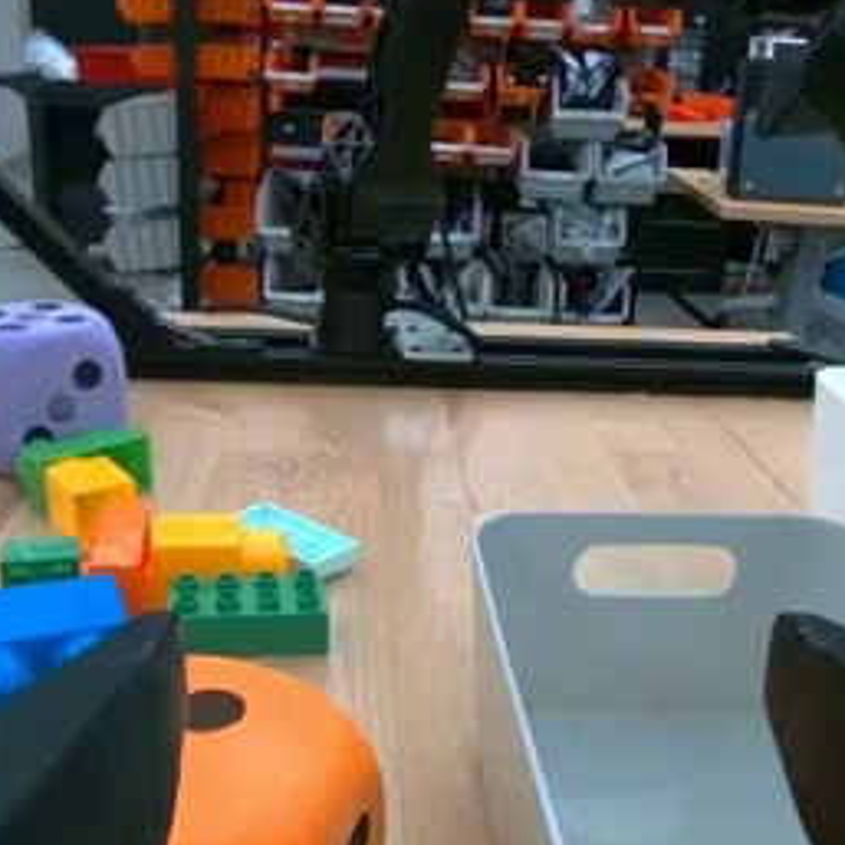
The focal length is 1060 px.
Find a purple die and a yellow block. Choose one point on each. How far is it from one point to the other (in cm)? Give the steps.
Purple die: at (31, 353), depth ≈ 54.8 cm
Yellow block: at (90, 481), depth ≈ 47.2 cm
Gap across the image ≈ 8.4 cm
Depth gap = 54.8 - 47.2 = 7.6 cm
Total distance = sqrt(gap across the image^2 + depth gap^2) = sqrt(8.4^2 + 7.6^2) = 11.3 cm
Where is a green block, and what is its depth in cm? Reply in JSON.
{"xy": [251, 616], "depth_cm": 41.7}
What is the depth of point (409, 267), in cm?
73.7
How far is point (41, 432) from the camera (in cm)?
56.6
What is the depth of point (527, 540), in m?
0.362
